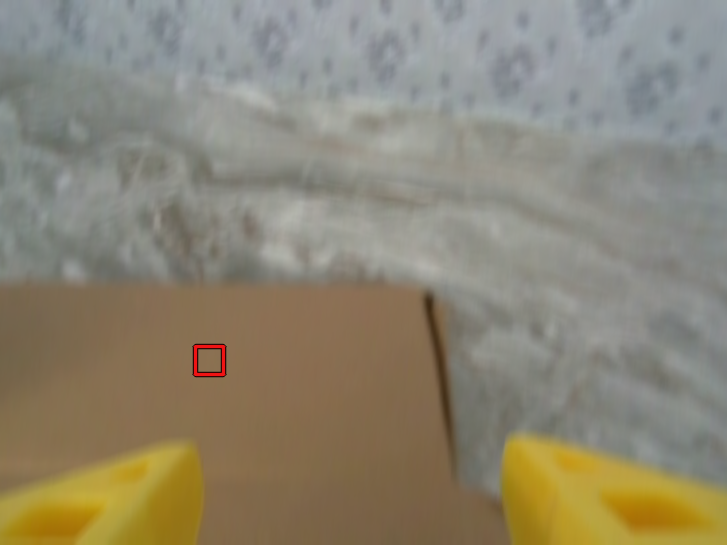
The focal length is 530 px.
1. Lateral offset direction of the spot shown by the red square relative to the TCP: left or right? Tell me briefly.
Hmm, left.
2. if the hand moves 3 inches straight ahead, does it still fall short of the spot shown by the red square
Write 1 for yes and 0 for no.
1
